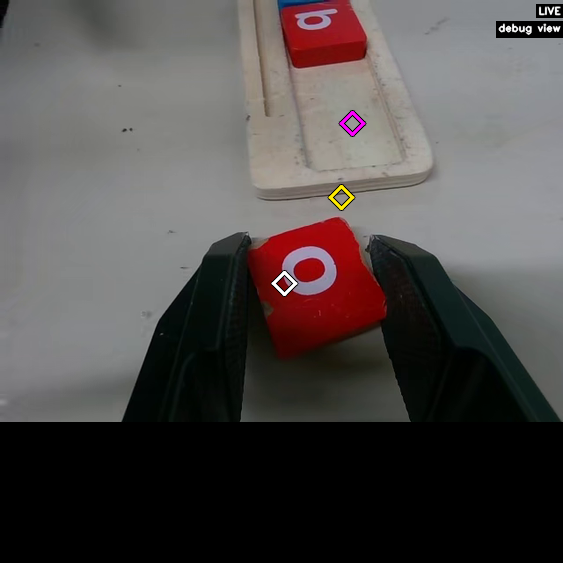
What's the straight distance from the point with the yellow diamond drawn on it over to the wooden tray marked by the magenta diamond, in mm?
32mm.
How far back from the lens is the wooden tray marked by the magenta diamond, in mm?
128mm.
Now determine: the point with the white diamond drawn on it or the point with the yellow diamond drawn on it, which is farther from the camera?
The point with the yellow diamond drawn on it.
